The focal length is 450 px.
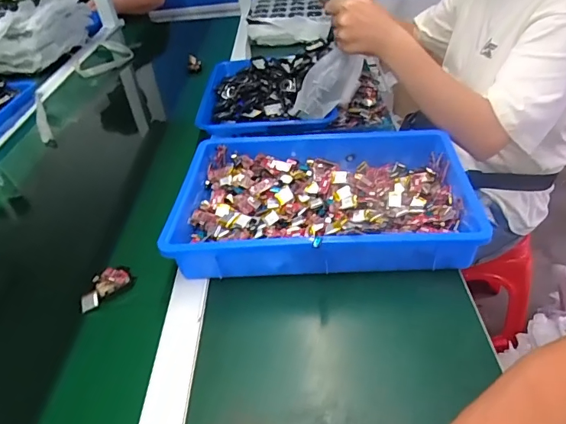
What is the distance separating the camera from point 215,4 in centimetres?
187.6

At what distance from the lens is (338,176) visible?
0.61 meters

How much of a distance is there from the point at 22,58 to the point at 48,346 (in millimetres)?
923

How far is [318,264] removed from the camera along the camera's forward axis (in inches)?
20.35

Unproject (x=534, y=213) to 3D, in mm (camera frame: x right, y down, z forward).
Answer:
(485, 4, 830)

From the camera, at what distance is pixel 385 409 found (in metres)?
0.41

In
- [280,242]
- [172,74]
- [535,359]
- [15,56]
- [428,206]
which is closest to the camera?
[535,359]

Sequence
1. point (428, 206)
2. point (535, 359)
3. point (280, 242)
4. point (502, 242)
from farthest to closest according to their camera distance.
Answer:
point (502, 242), point (428, 206), point (280, 242), point (535, 359)

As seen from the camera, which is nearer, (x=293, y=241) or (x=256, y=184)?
(x=293, y=241)

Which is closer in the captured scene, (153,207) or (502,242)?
(502,242)

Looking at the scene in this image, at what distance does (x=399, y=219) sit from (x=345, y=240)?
0.10 meters

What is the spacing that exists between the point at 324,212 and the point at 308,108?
24.3cm

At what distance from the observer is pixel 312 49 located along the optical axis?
918 mm

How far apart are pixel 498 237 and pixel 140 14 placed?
1.64 meters

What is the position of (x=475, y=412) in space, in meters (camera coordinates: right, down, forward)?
(0.150, 0.156, 0.341)

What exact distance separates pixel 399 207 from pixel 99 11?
127.5cm

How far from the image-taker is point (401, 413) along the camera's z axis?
40.3cm

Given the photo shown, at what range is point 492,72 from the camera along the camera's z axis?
2.469ft

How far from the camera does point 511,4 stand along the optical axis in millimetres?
712

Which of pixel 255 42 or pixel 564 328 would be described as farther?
pixel 255 42

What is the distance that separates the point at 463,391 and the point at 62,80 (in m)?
1.10

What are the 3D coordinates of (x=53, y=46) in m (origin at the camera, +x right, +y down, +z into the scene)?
(-0.541, -0.393, 1.123)

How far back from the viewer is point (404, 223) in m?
0.55
